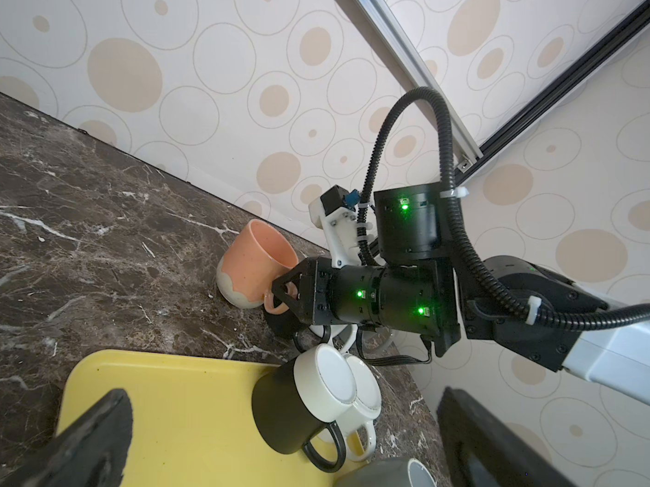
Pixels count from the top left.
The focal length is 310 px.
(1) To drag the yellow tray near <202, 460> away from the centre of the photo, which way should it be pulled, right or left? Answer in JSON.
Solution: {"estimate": "left"}
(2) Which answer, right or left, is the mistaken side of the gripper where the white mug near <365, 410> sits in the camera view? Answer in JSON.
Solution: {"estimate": "left"}
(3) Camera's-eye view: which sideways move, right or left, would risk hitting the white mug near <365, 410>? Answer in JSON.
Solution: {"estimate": "right"}
